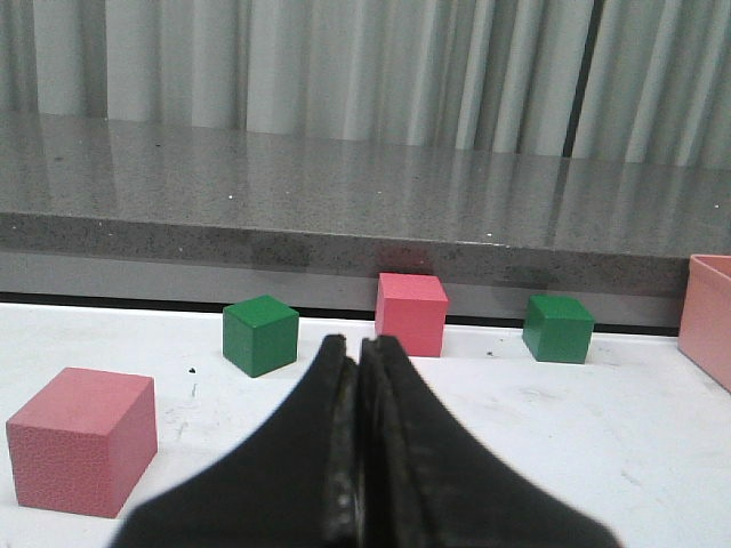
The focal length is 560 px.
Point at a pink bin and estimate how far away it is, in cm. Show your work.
Location: (704, 341)
Edges: (704, 255), (704, 369)
Size in the image = 369 − 255 = 114 px
True size ≈ 11.5 cm
Distance from the camera = focal length × true size ÷ size in the image = 560 × 11.5 ÷ 114 = 56.5 cm
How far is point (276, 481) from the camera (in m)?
0.065
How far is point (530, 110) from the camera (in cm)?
118.8
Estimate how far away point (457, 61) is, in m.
1.146
